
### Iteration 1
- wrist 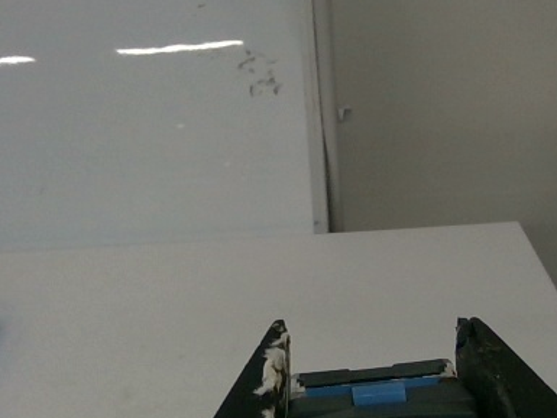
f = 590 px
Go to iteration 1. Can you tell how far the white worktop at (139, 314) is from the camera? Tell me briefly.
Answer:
0.654 m, roughly.
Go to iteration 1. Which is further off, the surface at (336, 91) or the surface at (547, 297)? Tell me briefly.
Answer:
It's the surface at (336, 91).

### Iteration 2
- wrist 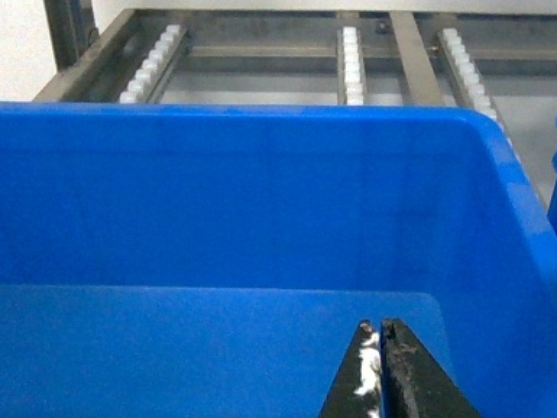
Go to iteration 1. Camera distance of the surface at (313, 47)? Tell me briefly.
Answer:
Depth: 0.704 m.
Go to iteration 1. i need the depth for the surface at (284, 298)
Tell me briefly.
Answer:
The camera is 0.650 m from the surface at (284, 298).
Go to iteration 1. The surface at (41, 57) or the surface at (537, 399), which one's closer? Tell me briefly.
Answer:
The surface at (537, 399) is nearer.
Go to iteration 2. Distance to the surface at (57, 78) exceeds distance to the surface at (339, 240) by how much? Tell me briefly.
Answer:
That's about 0.430 m.
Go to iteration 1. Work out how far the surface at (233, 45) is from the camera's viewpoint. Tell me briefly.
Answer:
I'd estimate 0.717 m.
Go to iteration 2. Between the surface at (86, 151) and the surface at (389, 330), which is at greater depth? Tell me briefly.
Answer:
The surface at (86, 151) sits farther back.
